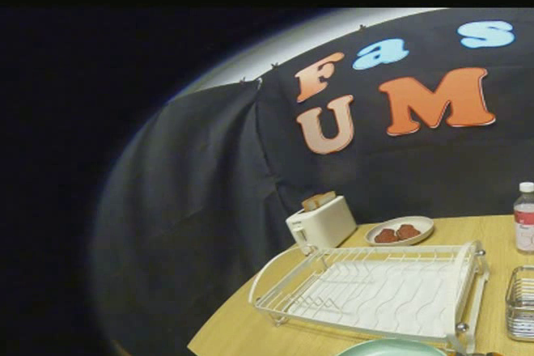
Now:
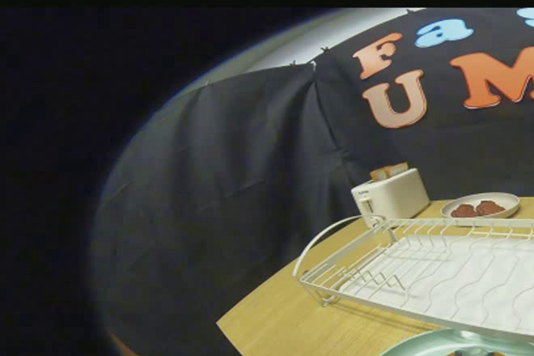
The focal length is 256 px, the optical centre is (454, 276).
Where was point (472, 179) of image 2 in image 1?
[395, 201]
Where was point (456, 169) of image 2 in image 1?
[378, 193]
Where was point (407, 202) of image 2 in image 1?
[335, 230]
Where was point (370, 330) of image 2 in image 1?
[318, 342]
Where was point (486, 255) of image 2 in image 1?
[399, 276]
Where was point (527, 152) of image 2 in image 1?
[441, 175]
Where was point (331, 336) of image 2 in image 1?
[287, 352]
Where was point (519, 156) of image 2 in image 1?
[433, 179]
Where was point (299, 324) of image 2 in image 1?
[258, 344]
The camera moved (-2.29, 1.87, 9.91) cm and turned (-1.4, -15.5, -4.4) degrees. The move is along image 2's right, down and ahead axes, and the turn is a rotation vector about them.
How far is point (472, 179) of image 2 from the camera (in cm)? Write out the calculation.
Same point in image 1: (395, 201)
Lens distortion: too large to triangulate
Estimated depth ≈ 73.5 cm
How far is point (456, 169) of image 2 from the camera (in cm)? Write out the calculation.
Same point in image 1: (378, 193)
Lens distortion: too large to triangulate
Estimated depth ≈ 73.9 cm
